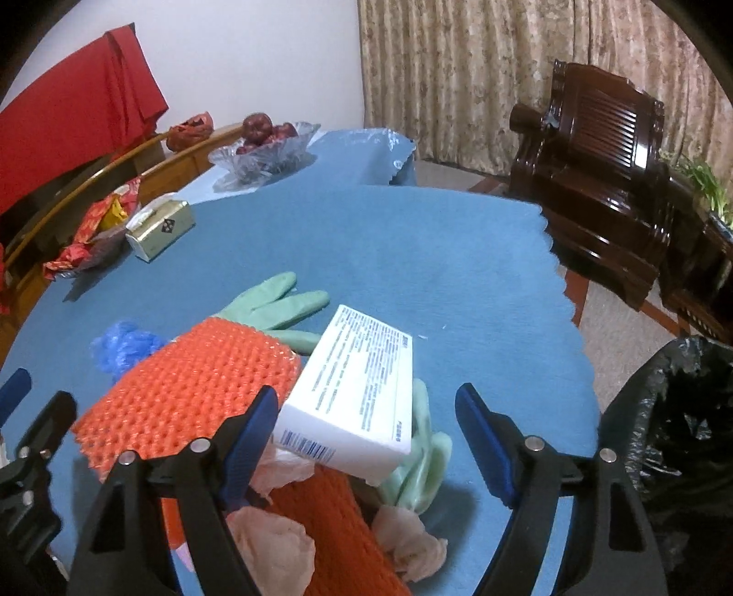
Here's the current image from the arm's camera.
Query: If I'm looking through this camera, how far away is the point at (403, 211)? Measure in centimeters. Tell me briefly.
Result: About 34.7 cm from the camera.
Query: Point to the white box. (Use "not visible" if it's out of view.)
Result: (352, 394)
